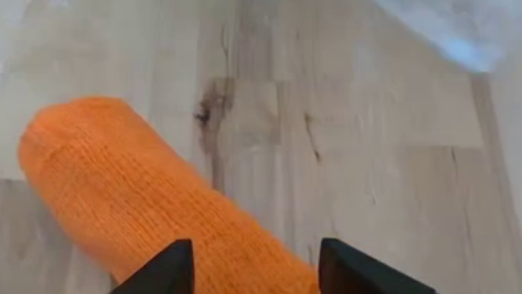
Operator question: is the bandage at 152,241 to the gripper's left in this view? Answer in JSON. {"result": true}
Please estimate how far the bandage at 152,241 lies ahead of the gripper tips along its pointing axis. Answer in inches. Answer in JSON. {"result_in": 0.7}
